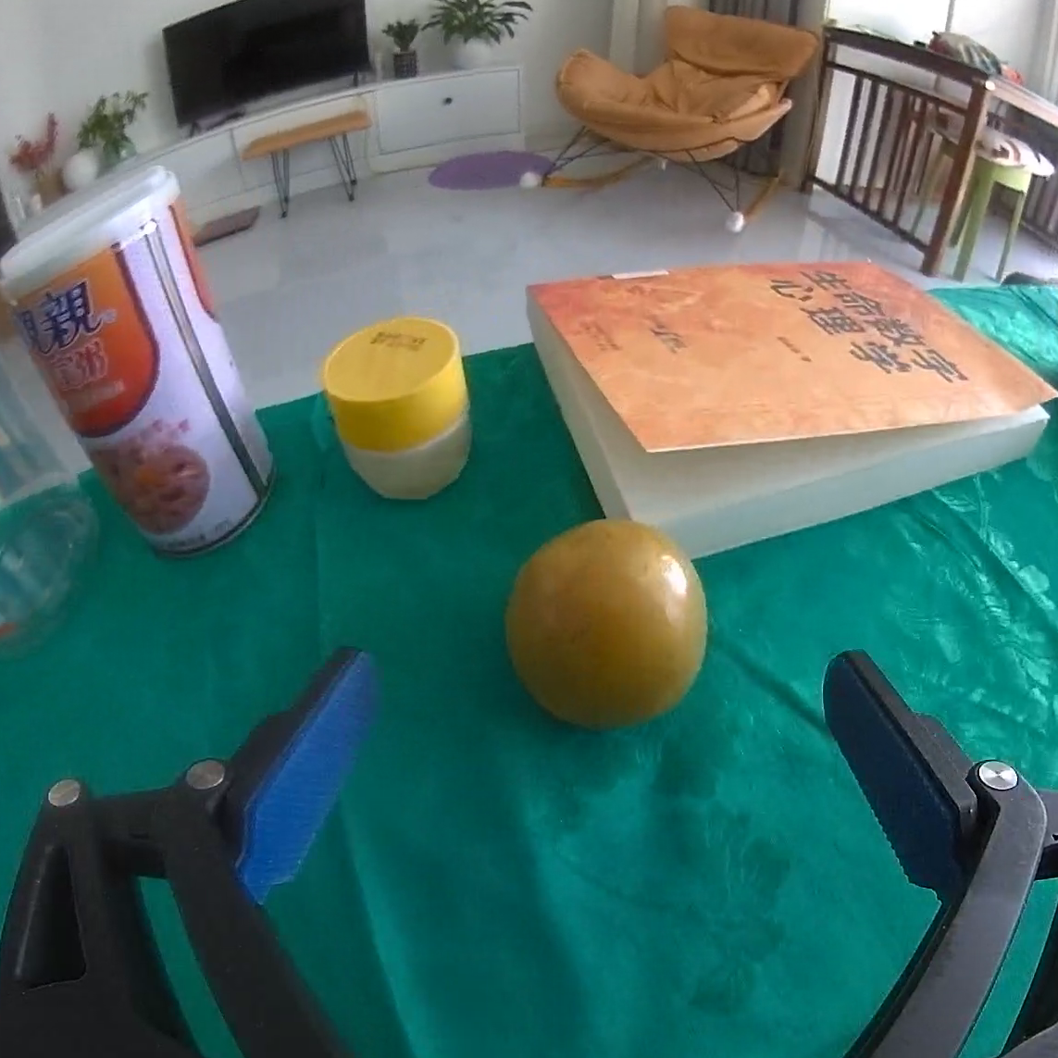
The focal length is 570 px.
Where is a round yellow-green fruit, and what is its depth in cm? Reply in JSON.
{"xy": [607, 623], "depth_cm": 11.2}
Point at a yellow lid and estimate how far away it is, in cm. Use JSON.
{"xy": [399, 410], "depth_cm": 15.6}
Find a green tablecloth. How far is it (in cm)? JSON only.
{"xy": [607, 854], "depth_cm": 11.6}
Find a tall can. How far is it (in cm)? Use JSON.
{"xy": [135, 364], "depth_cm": 11.7}
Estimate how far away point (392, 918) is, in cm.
10.1
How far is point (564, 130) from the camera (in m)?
2.183
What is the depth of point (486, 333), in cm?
119.4
